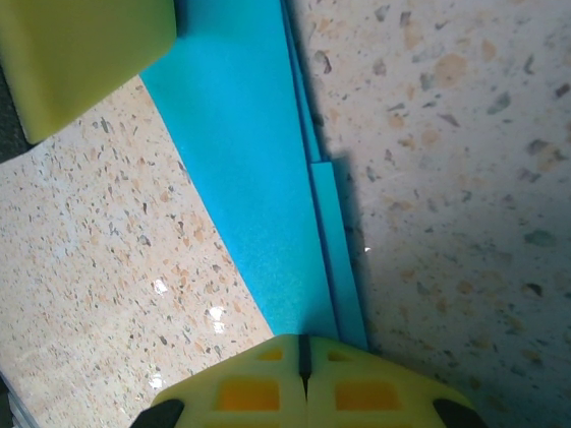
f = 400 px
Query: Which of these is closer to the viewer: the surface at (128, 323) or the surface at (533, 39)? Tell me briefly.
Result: The surface at (533, 39) is nearer.
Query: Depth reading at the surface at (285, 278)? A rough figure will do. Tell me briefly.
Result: I'd estimate 4 inches.
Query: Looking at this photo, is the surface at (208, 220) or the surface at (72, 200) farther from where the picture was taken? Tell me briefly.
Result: The surface at (72, 200) is farther.
